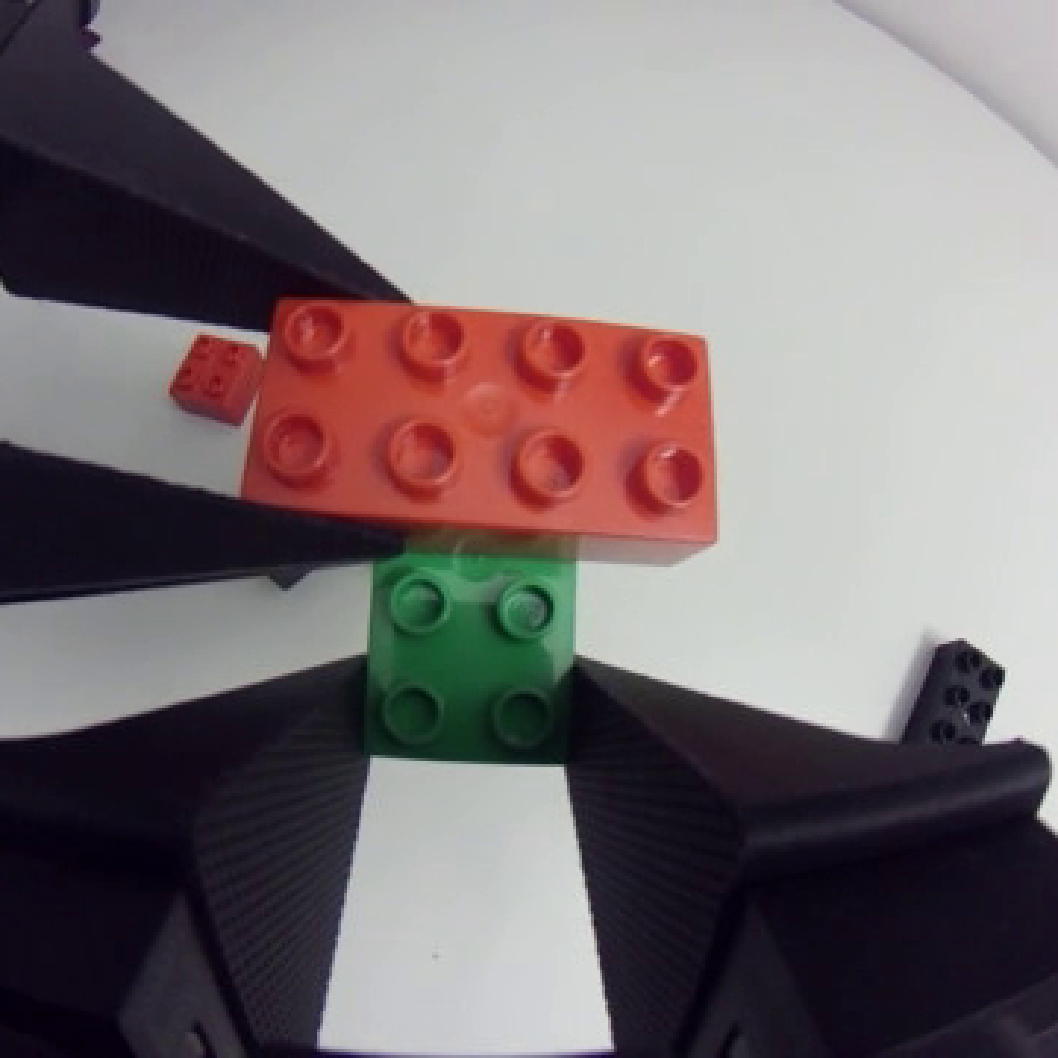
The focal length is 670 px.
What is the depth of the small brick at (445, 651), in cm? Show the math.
Actual size ≈ 3.1 cm
Opposite edges: (370, 649), (575, 656)
Size in pixels = √((575 − 370)² + (656 − 649)²) = 205 px
Distance from the camera = focal length × actual size / size in pixels = 670 × 3.1 / 205 = 10.1 cm
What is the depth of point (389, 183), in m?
0.327
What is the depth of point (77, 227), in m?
0.077
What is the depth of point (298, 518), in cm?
8.0
